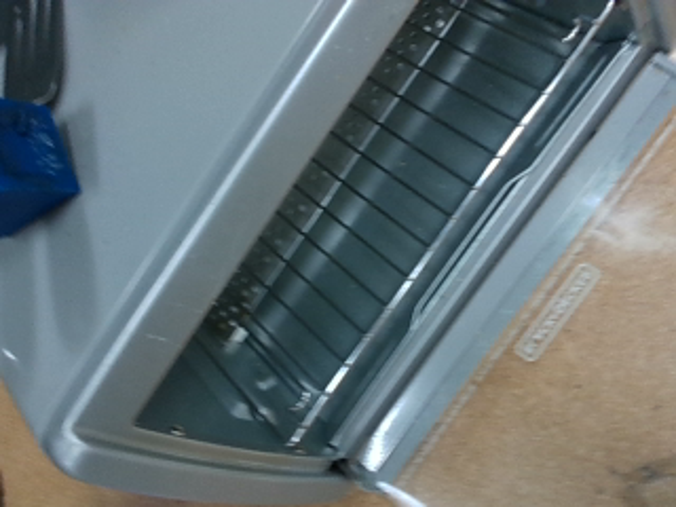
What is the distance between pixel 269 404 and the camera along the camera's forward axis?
0.355 m

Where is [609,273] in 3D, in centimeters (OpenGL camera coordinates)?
(15.9, -1.3, -39.8)

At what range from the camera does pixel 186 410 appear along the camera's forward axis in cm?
30.1

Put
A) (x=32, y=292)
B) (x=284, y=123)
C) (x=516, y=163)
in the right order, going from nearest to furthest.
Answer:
(x=284, y=123) < (x=32, y=292) < (x=516, y=163)

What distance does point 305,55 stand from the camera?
0.760 feet

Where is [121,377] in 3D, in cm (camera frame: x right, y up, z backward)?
(-8.7, -4.8, -24.9)

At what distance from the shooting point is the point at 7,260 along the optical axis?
11.42 inches

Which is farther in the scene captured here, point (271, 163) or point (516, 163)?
point (516, 163)

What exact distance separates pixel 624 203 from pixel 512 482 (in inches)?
7.27

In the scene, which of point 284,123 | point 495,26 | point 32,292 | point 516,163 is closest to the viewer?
point 284,123

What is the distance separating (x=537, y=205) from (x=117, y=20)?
228mm

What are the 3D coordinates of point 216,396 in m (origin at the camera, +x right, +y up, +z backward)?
(-0.068, -0.074, -0.333)

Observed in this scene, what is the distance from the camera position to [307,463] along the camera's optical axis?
0.338 meters

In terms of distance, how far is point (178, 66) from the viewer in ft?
0.859

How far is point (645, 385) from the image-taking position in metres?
0.373

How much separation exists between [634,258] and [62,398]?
320 mm

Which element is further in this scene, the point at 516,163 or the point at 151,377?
the point at 516,163

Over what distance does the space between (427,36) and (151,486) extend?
30.8 centimetres

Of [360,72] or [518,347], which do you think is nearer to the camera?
[360,72]

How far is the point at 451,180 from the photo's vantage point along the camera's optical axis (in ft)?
1.246

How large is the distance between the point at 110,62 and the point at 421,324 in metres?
0.203

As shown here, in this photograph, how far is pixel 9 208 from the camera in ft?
0.854

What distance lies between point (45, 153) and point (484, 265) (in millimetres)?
222
